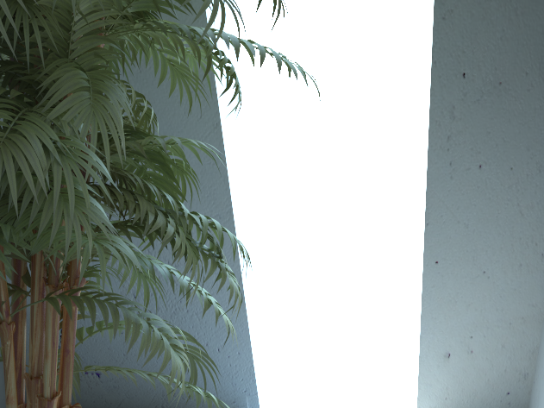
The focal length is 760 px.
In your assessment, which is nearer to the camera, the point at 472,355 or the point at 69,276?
the point at 69,276

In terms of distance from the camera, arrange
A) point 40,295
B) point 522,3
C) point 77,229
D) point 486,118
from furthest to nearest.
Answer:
point 486,118, point 522,3, point 40,295, point 77,229

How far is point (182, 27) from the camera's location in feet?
4.84

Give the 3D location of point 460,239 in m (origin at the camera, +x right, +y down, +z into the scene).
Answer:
(0.64, 0.12, 2.58)

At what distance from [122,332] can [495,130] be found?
1689mm

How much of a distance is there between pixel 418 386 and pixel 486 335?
0.38 m

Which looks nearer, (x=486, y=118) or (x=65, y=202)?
(x=65, y=202)

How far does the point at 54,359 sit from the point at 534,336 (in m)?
1.90

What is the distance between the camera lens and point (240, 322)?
9.76 ft

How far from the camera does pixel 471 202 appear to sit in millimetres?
2487

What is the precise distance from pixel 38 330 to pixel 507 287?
1733 mm

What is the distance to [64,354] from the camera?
150 centimetres

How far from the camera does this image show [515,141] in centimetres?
234

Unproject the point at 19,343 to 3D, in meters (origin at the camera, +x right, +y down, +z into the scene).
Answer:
(-0.49, 0.27, 1.51)

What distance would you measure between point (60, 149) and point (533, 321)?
205 cm

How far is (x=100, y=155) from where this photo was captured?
61.1 inches

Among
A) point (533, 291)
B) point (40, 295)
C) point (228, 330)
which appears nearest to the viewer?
point (40, 295)

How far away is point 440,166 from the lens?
2.44 meters

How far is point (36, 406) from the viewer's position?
1476mm

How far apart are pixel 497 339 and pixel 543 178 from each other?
28.0 inches

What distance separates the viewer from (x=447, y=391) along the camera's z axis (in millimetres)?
2986

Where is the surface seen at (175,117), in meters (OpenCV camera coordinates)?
(-0.31, -0.28, 2.52)
